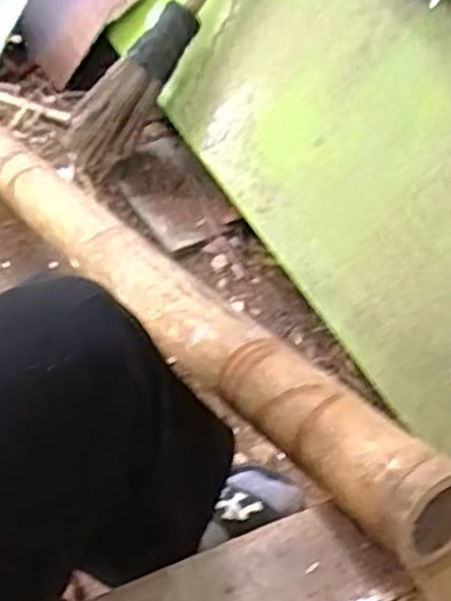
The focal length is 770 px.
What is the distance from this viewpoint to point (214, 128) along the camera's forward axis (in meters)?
1.233

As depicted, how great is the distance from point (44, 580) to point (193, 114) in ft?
3.206

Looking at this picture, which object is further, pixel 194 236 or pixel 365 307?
pixel 194 236

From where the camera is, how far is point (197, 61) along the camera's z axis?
127.7cm

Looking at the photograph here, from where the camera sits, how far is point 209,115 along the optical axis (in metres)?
1.261

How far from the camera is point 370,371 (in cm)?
94.9

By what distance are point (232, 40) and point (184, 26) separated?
0.256ft

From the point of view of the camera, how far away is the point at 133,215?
1.232 m

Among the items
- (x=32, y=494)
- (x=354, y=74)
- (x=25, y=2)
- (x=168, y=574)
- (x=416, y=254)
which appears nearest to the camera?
(x=32, y=494)

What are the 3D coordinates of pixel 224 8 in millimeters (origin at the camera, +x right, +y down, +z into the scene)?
(-4, -448, 1264)

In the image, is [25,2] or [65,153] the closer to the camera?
[65,153]

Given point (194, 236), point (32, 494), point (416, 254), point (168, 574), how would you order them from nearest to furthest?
point (32, 494), point (168, 574), point (416, 254), point (194, 236)

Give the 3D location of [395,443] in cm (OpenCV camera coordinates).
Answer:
(10.8, 9.1, 48.2)

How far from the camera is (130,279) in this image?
72.7cm

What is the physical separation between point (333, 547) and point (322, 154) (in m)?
0.674

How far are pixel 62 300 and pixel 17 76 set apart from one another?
120.0 centimetres

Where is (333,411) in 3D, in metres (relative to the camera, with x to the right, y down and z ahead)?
(0.073, 0.075, 0.517)

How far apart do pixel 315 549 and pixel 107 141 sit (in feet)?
3.014

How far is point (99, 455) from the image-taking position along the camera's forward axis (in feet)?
1.342

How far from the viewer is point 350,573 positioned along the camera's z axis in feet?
1.637

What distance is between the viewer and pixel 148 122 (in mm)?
1404

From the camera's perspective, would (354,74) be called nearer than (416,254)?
No

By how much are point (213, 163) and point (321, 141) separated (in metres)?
0.202
